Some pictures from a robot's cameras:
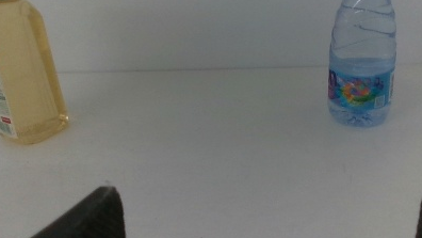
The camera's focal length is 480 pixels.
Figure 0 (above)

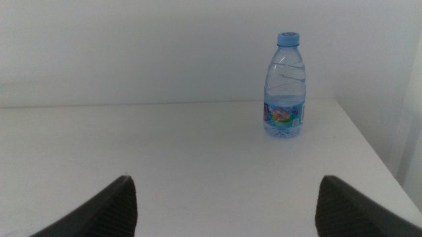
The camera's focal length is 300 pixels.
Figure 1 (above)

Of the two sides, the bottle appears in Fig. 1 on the right.
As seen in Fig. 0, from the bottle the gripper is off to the right.
